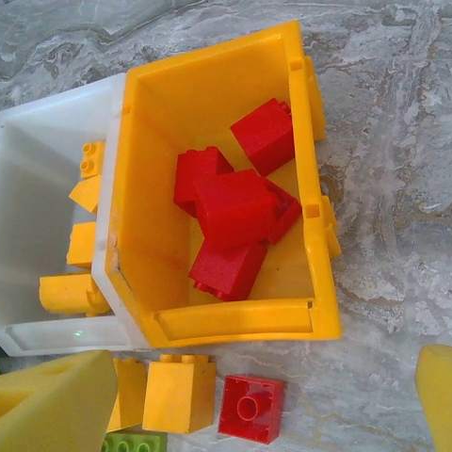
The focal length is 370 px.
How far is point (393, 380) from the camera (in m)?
0.210
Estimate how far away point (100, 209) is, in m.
0.218
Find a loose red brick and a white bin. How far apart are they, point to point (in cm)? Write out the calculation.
Loose red brick: at (251, 407), depth ≈ 21.3 cm
White bin: at (16, 217), depth ≈ 27.6 cm
Difference across the image ≈ 21.2 cm
Depth difference = 27.6 − 21.3 = 6.3 cm
Distance = √(difference across the image² + depth difference²) = √(21.2² + 6.3²) = 22.1 cm
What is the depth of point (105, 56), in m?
0.389
